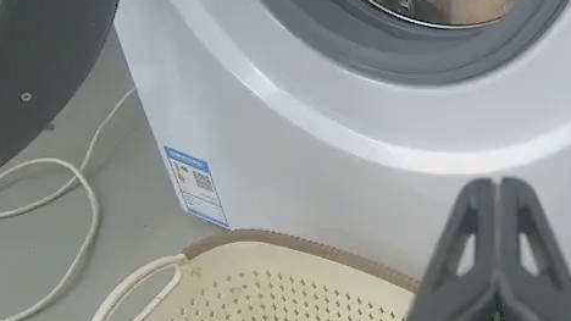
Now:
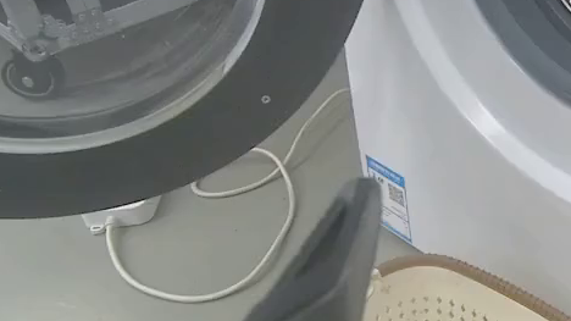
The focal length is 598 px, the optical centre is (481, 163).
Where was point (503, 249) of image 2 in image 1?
[313, 214]
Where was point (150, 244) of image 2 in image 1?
out of view
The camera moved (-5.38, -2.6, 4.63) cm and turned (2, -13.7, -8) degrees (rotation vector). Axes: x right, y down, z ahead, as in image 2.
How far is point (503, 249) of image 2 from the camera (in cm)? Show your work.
Same point in image 1: (313, 214)
Lens distortion: small
Without the rotation = (313, 214) rotated by (-2, 13.7, 8) degrees = (453, 219)
Disparity in x = 453 − 503 = -50 px
Pixels from centre = 453 − 481 = -28 px
Depth = (focal length × move right − pixels from centre × move ahead) ÷ disparity = (598 × (-5.38) − (-28) × 4.63) ÷ (-50) = (-3217.24 − (-129.64)) ÷ (-50) = -3087.6 ÷ (-50) = 61.8 cm
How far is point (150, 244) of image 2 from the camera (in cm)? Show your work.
Same point in image 1: out of view, so can't triangulate
Depth by eye ≈ 80.8 cm
